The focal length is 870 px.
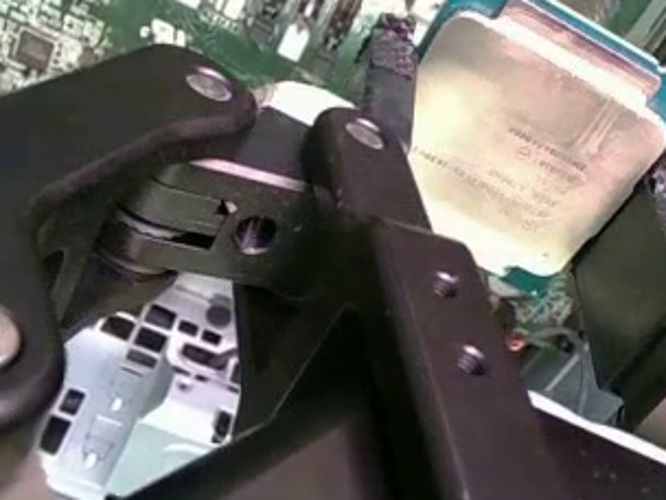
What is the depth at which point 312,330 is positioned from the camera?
0.313ft

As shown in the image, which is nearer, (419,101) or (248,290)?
(248,290)

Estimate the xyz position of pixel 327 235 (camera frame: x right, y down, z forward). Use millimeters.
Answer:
(0, -2, 100)

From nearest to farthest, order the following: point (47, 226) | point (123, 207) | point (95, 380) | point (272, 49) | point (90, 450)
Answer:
point (47, 226) < point (123, 207) < point (272, 49) < point (90, 450) < point (95, 380)

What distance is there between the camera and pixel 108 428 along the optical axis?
0.316 meters

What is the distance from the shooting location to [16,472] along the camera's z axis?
68 millimetres

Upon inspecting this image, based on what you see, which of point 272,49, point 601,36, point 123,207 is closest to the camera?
point 123,207

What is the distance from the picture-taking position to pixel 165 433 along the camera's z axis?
10.89 inches

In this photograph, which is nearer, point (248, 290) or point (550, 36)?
point (248, 290)

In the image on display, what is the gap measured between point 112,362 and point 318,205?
252 mm

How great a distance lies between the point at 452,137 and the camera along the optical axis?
0.142m

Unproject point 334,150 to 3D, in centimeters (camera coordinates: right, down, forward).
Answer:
(0.0, -1.2, 10.5)

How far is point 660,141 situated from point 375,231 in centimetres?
7.0

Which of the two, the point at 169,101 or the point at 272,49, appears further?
the point at 272,49

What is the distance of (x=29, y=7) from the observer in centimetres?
28.5

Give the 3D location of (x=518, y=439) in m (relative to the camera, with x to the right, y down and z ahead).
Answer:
(0.015, 0.016, 0.072)

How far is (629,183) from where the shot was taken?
0.467 feet

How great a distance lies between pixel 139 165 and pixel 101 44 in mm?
213

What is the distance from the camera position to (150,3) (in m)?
0.278

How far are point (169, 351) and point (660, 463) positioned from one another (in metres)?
0.281

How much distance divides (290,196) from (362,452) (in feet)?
0.130

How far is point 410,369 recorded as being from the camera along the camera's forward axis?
74mm

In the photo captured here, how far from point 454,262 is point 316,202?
0.071 ft
